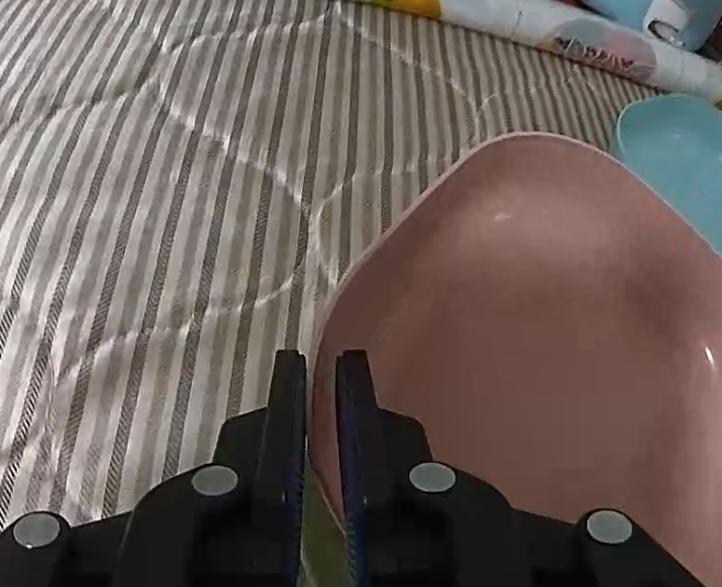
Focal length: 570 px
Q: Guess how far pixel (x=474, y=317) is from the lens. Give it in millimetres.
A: In camera coordinates, pixel (x=474, y=317) has a depth of 161 mm.
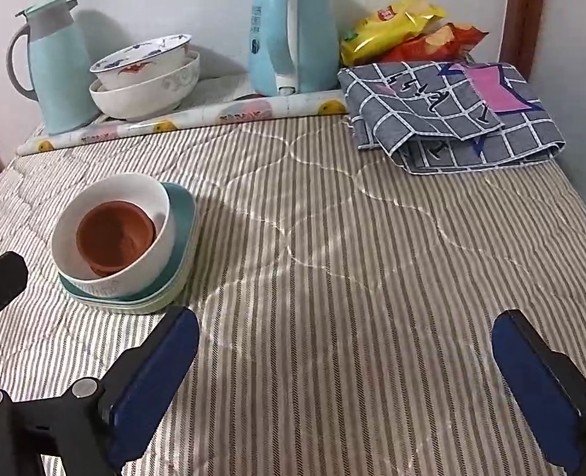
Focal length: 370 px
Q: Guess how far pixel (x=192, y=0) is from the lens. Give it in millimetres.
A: In camera coordinates, pixel (x=192, y=0) has a depth of 546 mm.
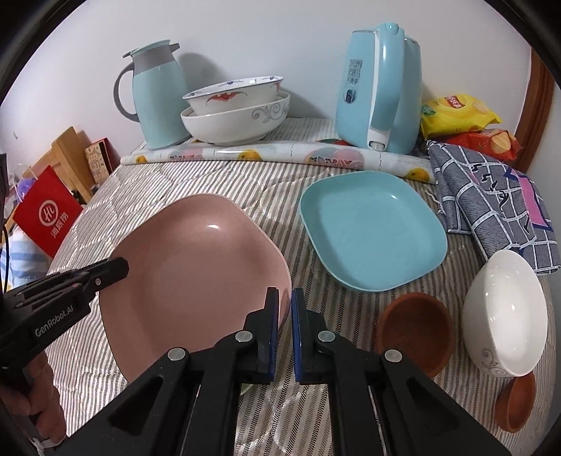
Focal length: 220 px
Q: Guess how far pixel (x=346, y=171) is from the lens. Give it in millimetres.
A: In camera coordinates, pixel (x=346, y=171) has a depth of 285 mm.
